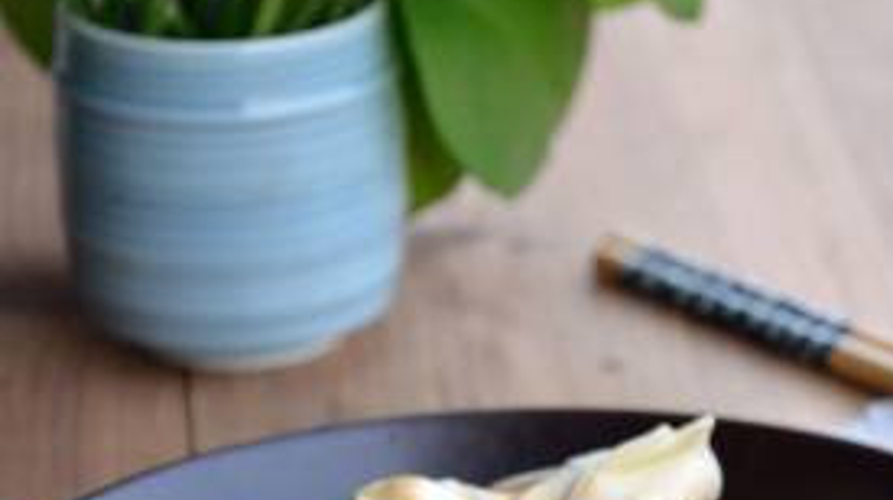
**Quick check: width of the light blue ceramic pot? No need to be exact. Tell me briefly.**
To fit around the light blue ceramic pot, the fingers should spread 3 inches.

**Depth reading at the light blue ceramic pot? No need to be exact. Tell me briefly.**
Looking through the camera, the light blue ceramic pot is about 37 inches away.

